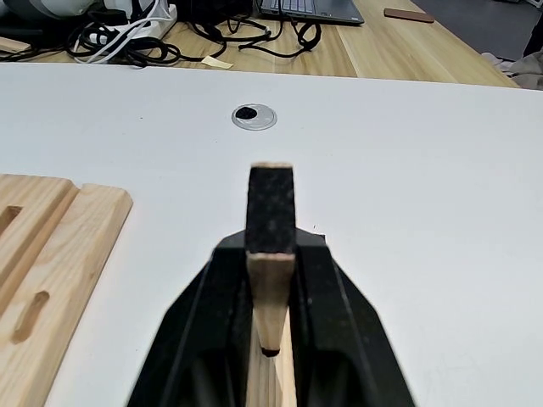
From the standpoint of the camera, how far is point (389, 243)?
20.1 centimetres

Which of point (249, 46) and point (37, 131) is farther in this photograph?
point (249, 46)

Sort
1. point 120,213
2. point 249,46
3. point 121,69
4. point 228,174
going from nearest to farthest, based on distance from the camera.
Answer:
1. point 120,213
2. point 228,174
3. point 121,69
4. point 249,46

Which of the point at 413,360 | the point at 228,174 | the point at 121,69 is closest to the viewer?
the point at 413,360

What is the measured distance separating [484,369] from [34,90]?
19.07 inches

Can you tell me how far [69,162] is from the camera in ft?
0.748

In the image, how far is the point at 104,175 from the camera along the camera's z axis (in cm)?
22.1

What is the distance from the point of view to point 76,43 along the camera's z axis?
0.383 meters

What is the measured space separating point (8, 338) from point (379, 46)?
1.992 feet

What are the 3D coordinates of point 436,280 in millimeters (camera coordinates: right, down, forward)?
(119, 44, 186)

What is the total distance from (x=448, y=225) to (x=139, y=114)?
31.7 centimetres

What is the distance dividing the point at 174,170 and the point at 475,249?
0.258 m

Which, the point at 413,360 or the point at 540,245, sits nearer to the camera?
the point at 413,360

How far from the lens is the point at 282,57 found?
426 millimetres

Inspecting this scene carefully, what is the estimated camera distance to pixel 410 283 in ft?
0.601

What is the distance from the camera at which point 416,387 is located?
0.477 feet

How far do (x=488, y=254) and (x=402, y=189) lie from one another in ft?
0.269

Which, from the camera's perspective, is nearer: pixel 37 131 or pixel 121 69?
pixel 37 131

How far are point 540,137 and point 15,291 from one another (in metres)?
0.511

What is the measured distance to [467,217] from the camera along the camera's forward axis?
223mm

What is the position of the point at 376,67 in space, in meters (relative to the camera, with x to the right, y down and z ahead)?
(0.171, -0.247, 0.419)

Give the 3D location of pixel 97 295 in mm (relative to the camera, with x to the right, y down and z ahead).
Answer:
(-110, 48, 163)

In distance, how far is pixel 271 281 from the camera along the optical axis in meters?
0.070
